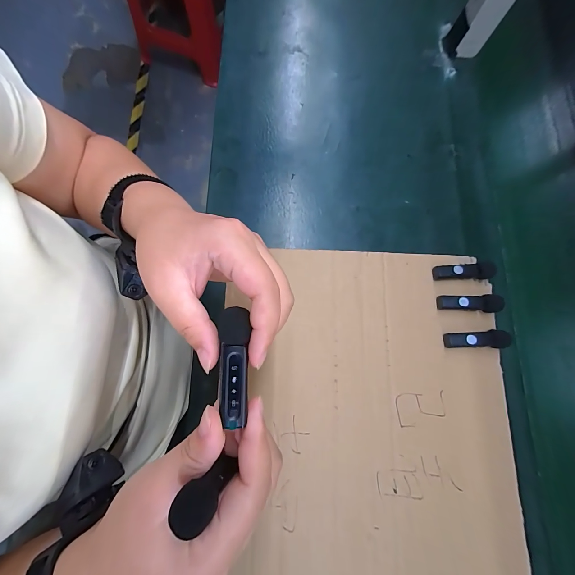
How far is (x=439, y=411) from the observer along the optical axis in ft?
0.925

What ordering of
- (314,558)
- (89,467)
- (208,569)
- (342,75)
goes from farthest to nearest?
(342,75) > (314,558) > (89,467) > (208,569)

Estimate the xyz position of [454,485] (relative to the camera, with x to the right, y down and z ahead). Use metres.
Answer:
(0.162, 0.193, 0.268)

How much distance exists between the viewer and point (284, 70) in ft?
1.411

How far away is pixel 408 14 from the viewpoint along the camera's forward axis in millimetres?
462

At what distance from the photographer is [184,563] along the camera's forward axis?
129mm

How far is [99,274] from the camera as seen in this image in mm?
236

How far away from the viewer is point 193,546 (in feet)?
0.427

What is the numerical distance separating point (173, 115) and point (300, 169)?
3.775 ft

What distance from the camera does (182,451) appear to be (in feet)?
0.484

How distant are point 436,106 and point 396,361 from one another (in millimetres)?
396

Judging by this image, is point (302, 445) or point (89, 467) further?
point (302, 445)

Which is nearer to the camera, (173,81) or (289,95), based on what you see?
(289,95)

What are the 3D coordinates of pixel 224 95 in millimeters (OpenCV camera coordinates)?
(-95, -289, 415)

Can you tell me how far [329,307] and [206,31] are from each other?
130.3 centimetres

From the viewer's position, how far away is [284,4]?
0.463 metres

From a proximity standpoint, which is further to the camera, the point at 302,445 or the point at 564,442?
the point at 564,442

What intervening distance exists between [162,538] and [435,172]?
47.6 cm

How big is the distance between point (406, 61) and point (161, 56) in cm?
133.8

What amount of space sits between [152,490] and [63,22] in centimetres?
194.8

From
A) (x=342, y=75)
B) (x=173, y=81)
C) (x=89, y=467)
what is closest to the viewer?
(x=89, y=467)

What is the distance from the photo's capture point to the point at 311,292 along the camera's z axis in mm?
303

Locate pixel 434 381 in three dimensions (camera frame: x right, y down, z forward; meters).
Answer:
(0.154, 0.098, 0.289)
